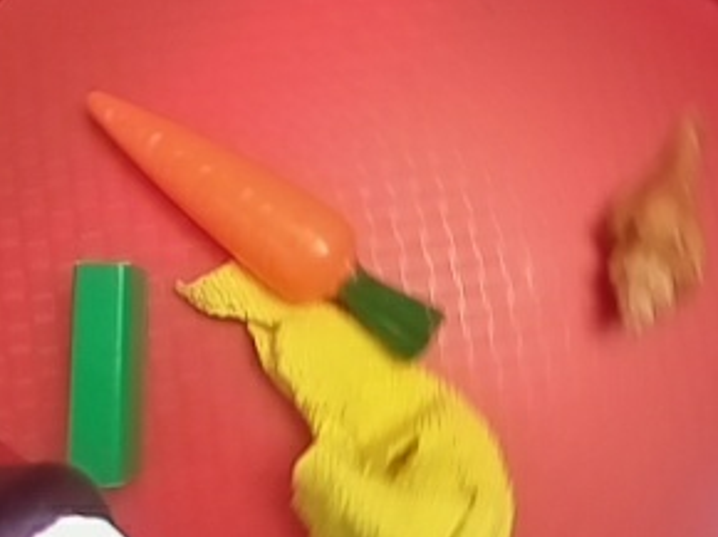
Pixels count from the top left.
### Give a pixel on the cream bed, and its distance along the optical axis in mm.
Not in view

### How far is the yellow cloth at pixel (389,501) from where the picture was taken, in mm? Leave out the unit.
242

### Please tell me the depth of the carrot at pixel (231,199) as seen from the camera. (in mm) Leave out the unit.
255

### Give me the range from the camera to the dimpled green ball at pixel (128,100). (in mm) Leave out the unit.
Not in the image

